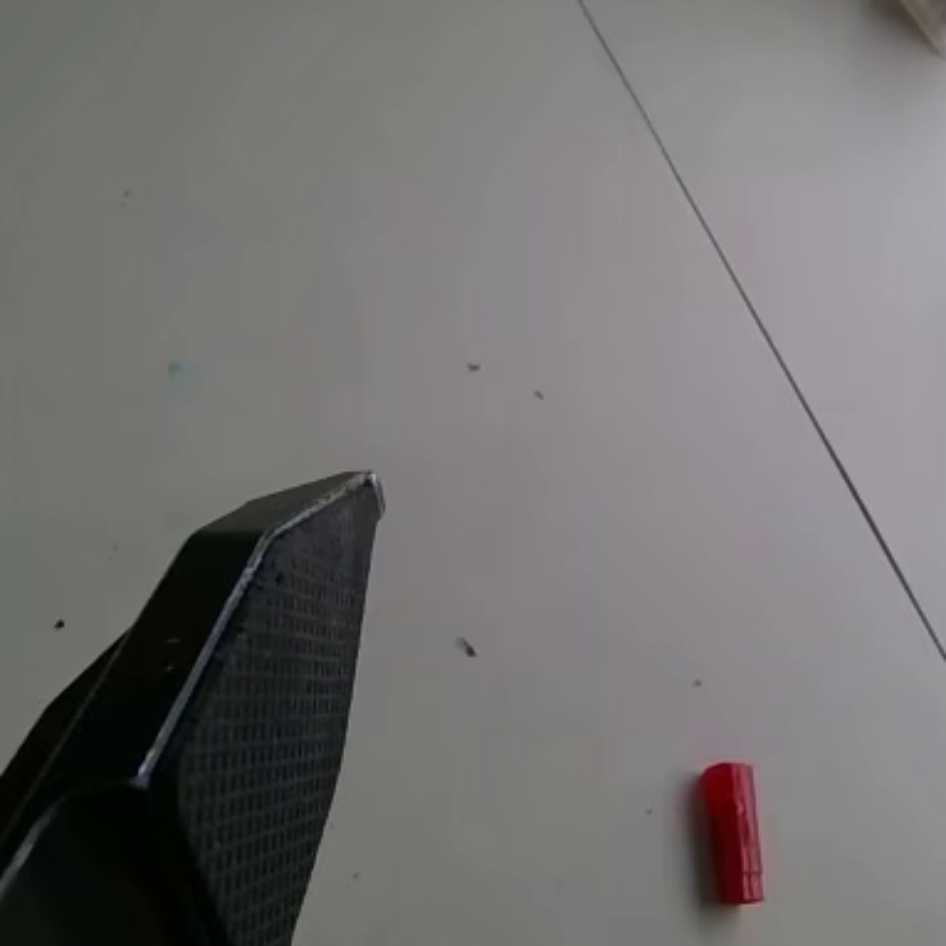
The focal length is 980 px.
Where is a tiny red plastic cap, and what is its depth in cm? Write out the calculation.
Position in the image: (727, 791)
Edge pixels: (725, 763), (739, 906)
Span in the image = √((739 - 725)² + (906 - 763)²) = 144 px
Real span ≈ 2.9 cm
Distance = focal length · real span / span in the image = 980 · 2.9 / 144 = 19.7 cm
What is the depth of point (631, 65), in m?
0.354
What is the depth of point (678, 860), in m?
0.199
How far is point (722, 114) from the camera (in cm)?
37.1
